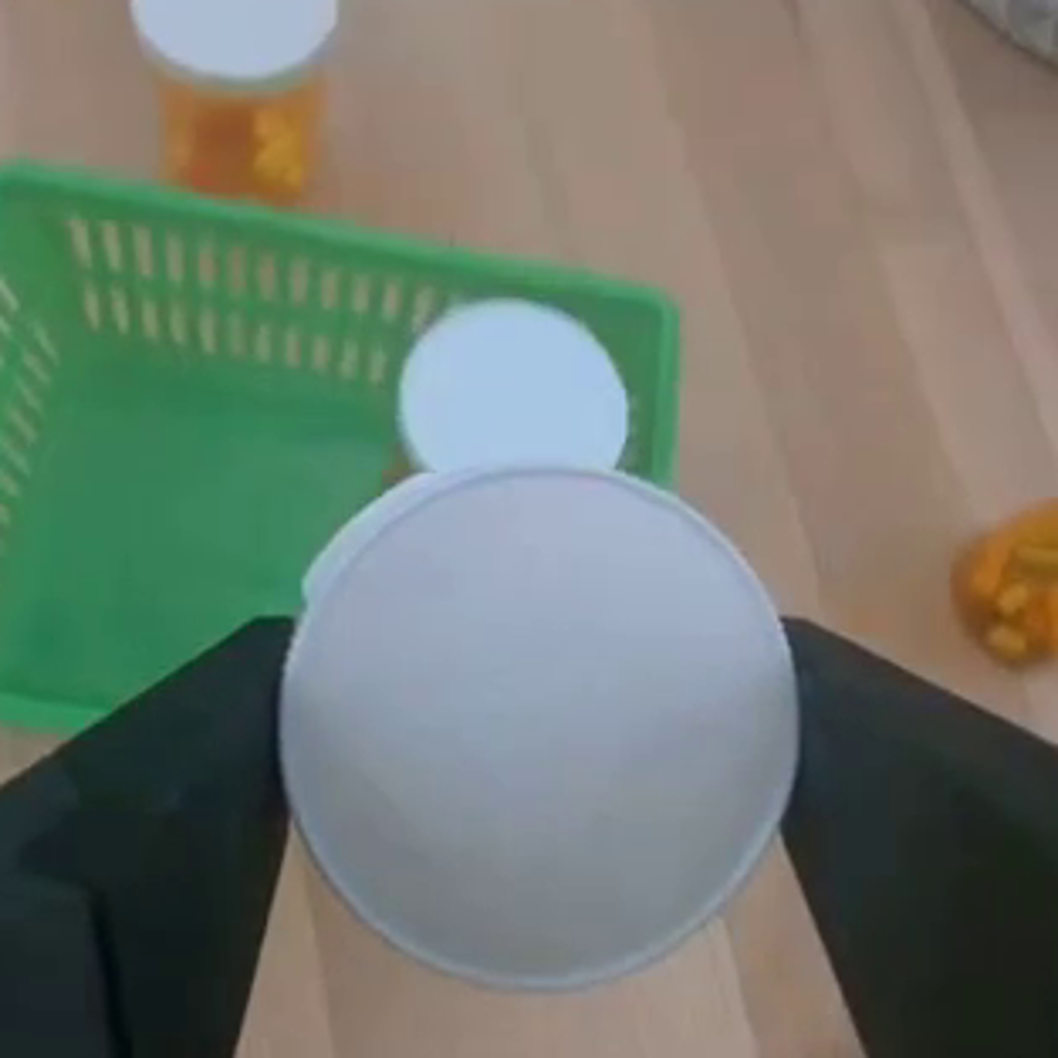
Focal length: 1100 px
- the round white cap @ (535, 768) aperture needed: 43 mm
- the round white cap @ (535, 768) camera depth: 90 mm
